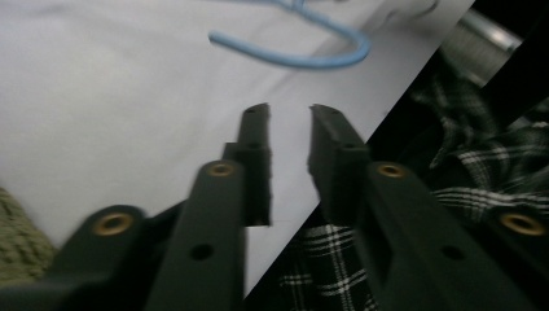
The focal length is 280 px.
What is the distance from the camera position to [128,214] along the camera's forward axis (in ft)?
0.213

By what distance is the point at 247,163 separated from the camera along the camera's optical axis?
3.39 inches

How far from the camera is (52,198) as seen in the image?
14.6cm

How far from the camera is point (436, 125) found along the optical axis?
271 mm

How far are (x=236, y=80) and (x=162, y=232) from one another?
0.490 feet

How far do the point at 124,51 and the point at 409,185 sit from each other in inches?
7.83

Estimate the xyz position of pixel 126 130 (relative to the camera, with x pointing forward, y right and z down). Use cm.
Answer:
(17.0, -9.0, -1.5)

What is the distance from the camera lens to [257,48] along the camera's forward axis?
0.217 m

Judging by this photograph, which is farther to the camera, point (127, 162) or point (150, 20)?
point (150, 20)

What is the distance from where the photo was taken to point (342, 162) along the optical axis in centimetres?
8.3

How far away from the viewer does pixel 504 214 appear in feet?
0.208

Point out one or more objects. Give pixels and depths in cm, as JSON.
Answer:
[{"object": "hook", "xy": [311, 61], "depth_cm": 22.3}]

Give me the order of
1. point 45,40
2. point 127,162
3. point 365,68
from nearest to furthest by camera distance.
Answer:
point 127,162 → point 45,40 → point 365,68

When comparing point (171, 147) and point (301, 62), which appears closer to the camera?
point (171, 147)

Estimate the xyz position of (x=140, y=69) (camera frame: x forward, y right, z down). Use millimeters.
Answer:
(189, -91, -58)

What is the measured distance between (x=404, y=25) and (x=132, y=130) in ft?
0.838

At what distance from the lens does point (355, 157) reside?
8.3cm

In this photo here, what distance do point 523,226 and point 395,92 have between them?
18.3 cm
